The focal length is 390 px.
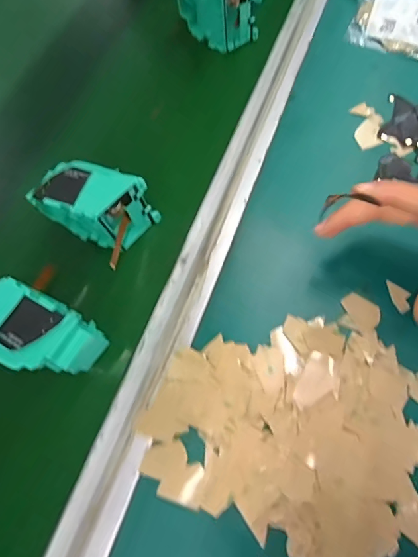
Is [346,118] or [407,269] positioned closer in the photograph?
[407,269]

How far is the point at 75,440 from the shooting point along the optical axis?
0.502m

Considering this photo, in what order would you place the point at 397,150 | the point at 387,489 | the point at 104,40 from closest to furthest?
1. the point at 387,489
2. the point at 397,150
3. the point at 104,40

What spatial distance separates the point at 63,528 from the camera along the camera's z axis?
0.303 m

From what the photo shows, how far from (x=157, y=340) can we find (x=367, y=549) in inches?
7.62

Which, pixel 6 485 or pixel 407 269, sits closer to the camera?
pixel 407 269

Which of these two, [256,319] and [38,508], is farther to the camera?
[38,508]

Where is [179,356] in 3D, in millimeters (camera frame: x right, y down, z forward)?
(-19, 53, 315)

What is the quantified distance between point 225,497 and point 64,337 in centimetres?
14.7

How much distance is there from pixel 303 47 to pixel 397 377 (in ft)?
1.133

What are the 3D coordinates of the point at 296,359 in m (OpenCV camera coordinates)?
(0.068, 0.057, 0.303)

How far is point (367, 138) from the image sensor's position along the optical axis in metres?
0.352

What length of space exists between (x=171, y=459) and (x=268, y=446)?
0.067m

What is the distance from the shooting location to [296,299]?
0.325 meters

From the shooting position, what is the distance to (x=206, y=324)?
0.321m

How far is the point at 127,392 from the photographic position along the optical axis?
1.052 feet

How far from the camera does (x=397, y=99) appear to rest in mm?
362

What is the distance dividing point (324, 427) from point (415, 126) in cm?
28.3

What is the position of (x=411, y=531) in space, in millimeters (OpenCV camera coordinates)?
(134, 160, 276)

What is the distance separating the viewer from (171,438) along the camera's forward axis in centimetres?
30.6

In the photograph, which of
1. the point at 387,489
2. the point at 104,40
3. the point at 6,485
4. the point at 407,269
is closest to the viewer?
the point at 387,489

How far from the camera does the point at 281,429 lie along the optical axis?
291 mm

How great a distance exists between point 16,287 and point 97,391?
0.296 metres
